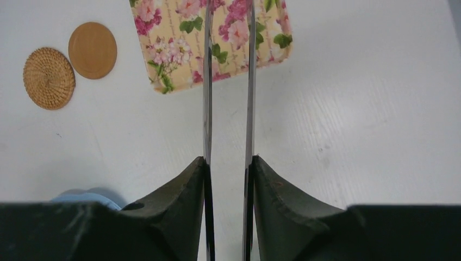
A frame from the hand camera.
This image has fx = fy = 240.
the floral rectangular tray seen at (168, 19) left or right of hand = left
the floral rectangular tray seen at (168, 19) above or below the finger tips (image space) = above
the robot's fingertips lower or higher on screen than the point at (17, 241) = higher
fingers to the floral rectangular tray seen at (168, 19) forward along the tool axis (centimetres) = 27.1
